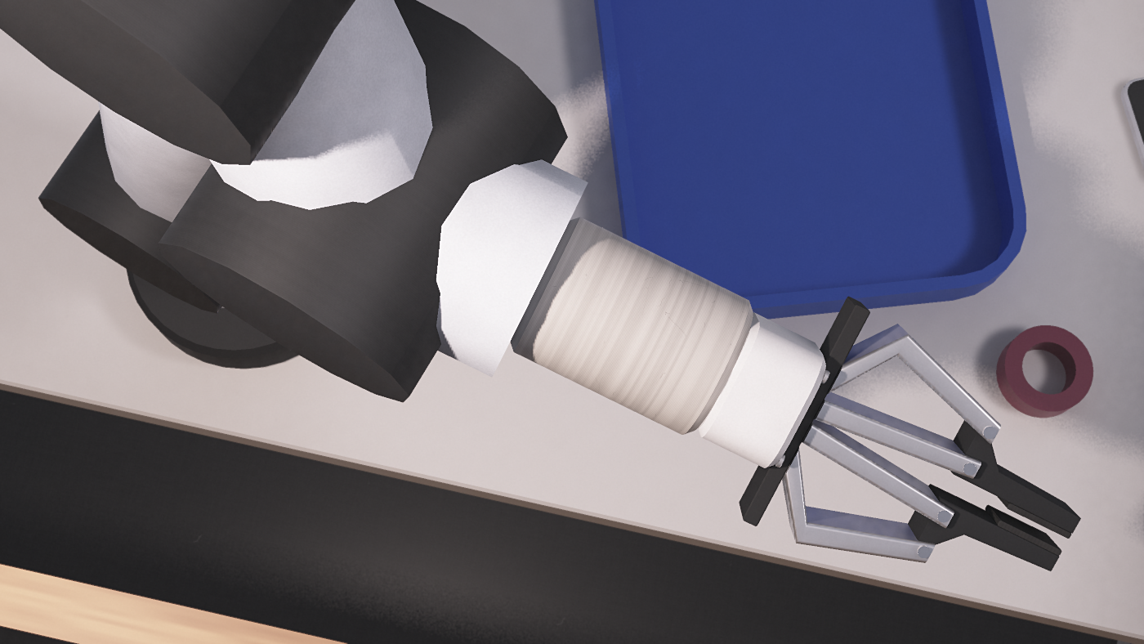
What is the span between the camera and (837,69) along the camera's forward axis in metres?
1.018

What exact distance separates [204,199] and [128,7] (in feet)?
0.431

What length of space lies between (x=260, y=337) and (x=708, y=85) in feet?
1.053

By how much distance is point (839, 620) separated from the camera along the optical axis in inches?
61.94

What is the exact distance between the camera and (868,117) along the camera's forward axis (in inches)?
39.77

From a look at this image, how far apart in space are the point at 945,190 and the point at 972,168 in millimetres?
23

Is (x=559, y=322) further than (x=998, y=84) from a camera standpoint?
No

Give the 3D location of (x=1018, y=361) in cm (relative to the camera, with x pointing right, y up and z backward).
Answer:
(26.6, -2.4, -95.4)

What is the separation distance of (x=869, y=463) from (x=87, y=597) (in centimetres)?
27.9

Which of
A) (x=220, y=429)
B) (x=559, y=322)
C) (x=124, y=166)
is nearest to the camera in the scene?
(x=559, y=322)

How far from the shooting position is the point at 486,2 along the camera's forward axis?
3.377ft

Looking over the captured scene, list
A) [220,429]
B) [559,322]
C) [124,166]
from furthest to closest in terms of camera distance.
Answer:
1. [220,429]
2. [124,166]
3. [559,322]

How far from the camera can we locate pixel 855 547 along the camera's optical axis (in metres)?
0.583

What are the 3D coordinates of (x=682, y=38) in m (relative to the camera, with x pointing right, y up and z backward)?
(0.071, 0.180, -1.022)

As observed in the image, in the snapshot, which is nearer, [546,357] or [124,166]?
[546,357]

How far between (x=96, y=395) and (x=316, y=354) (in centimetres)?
41.4

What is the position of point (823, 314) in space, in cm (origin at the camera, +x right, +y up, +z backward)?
(15.3, 0.5, -98.0)

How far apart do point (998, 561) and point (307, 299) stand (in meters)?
0.558

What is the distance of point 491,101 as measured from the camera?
0.549 meters

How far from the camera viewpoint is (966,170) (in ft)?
3.287

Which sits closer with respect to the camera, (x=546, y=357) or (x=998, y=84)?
(x=546, y=357)

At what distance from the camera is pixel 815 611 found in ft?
5.167

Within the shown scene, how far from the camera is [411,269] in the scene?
1.771 feet
